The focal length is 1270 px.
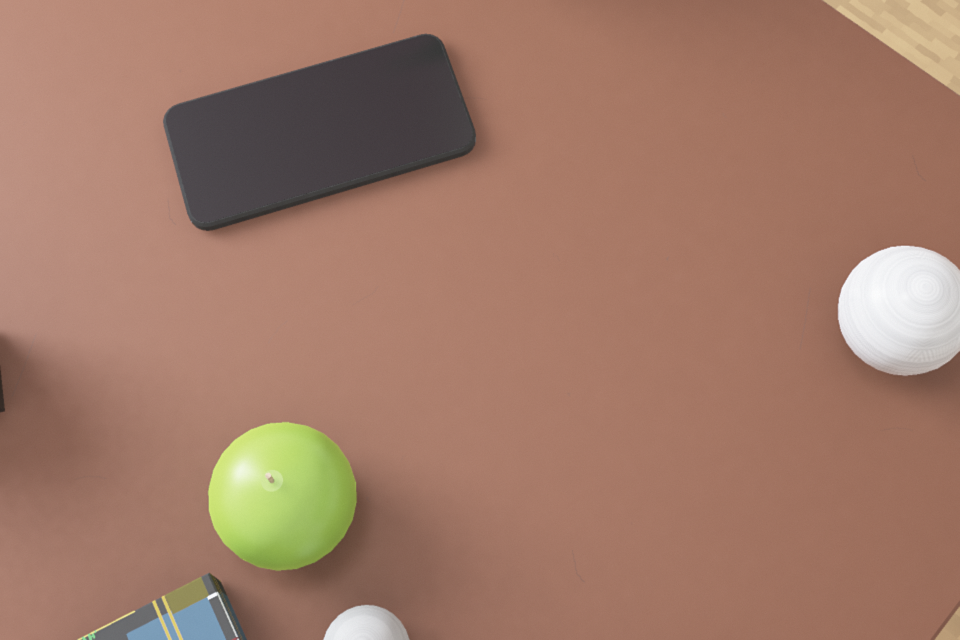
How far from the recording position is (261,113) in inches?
26.95

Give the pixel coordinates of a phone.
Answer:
[317, 131]

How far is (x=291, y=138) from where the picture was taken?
679 millimetres

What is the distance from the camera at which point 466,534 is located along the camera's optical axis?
2.013 feet

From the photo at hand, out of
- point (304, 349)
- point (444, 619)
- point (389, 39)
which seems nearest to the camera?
point (444, 619)

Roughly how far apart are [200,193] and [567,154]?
196 millimetres

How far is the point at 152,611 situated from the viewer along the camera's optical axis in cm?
57.6

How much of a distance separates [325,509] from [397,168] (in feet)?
0.652

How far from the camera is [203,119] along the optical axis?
0.684m

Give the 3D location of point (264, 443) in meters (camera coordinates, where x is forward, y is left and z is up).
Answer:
(0.570, 0.097, -0.056)

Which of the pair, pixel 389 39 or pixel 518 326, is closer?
pixel 518 326

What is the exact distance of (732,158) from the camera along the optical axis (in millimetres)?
681

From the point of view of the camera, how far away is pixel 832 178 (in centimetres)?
67.6

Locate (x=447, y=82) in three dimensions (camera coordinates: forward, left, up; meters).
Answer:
(0.690, 0.018, 0.129)

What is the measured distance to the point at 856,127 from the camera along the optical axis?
0.687 m

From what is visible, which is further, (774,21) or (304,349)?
(774,21)

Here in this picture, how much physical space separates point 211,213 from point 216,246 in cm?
1.7

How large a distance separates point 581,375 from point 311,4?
0.868 feet
